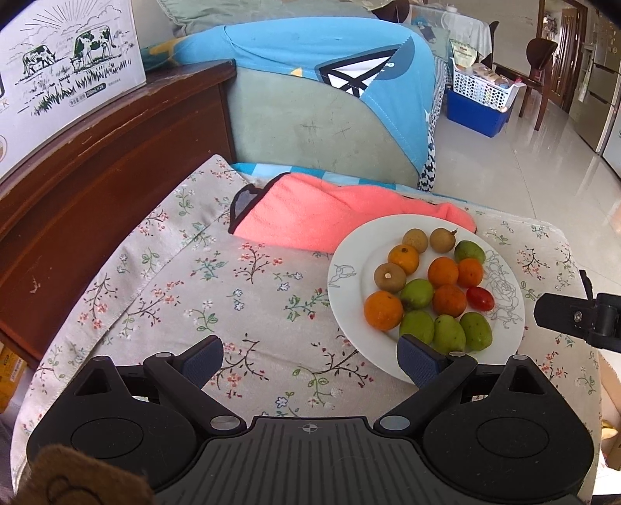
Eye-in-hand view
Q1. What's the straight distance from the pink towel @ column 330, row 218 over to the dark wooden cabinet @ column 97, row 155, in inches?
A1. 10.5 inches

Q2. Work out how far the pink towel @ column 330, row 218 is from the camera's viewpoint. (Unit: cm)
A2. 31.4 centimetres

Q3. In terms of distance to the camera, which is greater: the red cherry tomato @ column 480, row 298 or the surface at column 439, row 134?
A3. the surface at column 439, row 134

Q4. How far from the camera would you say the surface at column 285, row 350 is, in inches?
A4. 9.3 inches

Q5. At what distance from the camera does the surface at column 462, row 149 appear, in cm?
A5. 121.6 centimetres

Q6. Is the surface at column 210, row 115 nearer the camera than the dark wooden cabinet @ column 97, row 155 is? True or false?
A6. false

